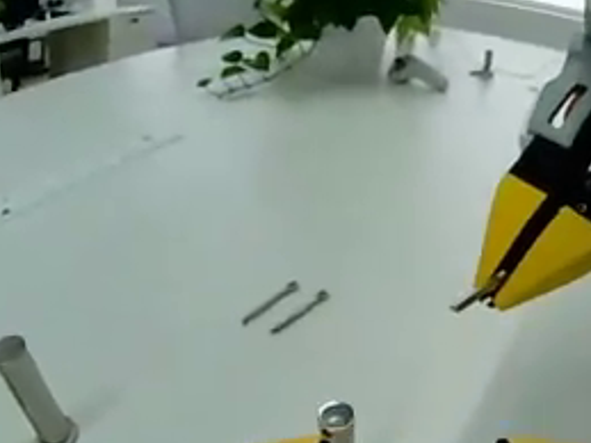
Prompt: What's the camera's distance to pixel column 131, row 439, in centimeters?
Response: 22.4cm.

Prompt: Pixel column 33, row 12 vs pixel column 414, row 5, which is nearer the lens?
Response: Pixel column 414, row 5.

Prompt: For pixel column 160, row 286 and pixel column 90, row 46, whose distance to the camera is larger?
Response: Pixel column 90, row 46.

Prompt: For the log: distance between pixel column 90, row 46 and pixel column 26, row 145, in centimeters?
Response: 289.5cm.

